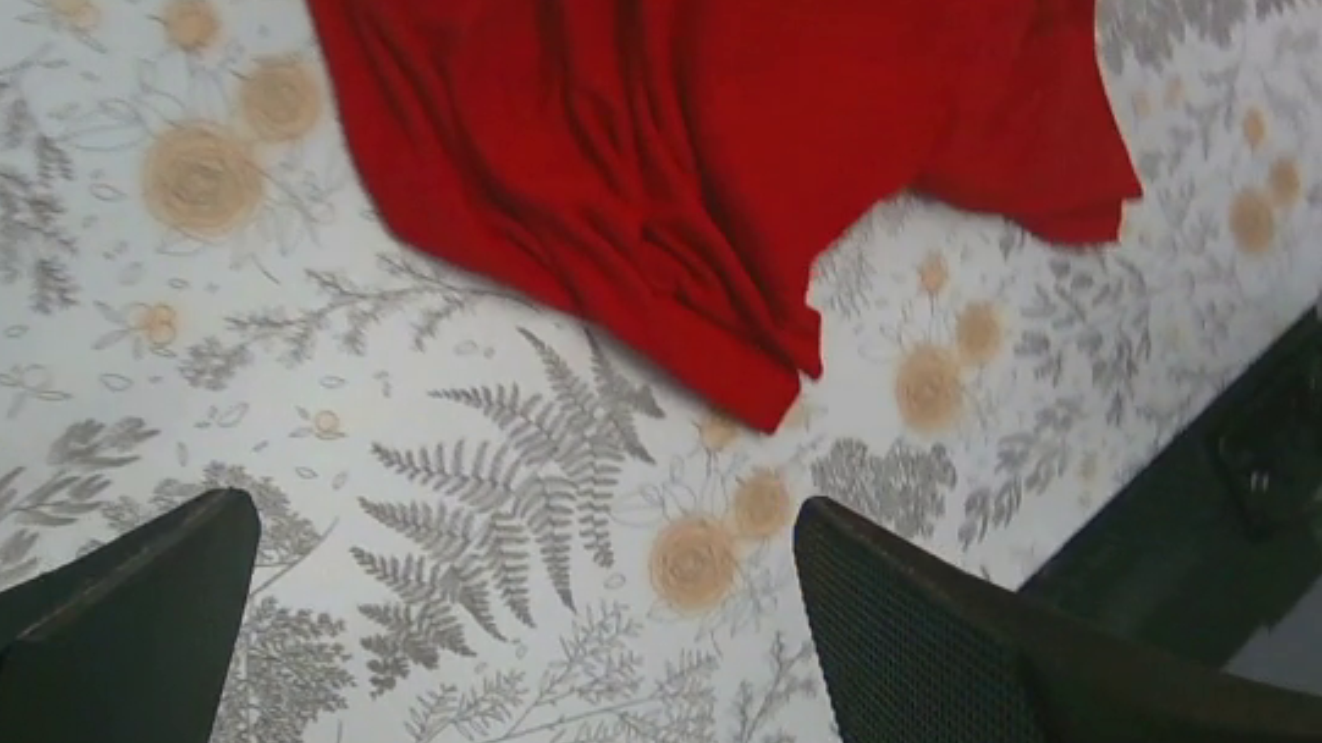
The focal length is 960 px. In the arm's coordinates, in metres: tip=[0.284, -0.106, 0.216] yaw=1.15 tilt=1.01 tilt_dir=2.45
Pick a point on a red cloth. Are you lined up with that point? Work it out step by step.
Red cloth: pixel (639, 47)
Spot straight below the gripper: (300, 488)
Offset right in the image: about 0.118 m
Offset up in the image: about 0.165 m
Image right, in the arm's axes = (cos(yaw), sin(yaw)) = (cos(1.15), sin(1.15)) = (0.408, 0.913)
Image up, in the arm's axes = (-sin(yaw), cos(yaw)) = (-0.913, 0.408)
Move = offset right * image right + offset up * image up = 0.118 * (0.408, 0.913) + 0.165 * (-0.913, 0.408) = (-0.103, 0.175) m
Goal = tip + move = (0.284, -0.106) + (-0.103, 0.175) = (0.181, 0.069) m
Distance to move = sqrt((-0.103)^2 + 0.175^2) = 0.203 m
Lined up (within 0.02 m)? 0.203 >= 0.02, so no
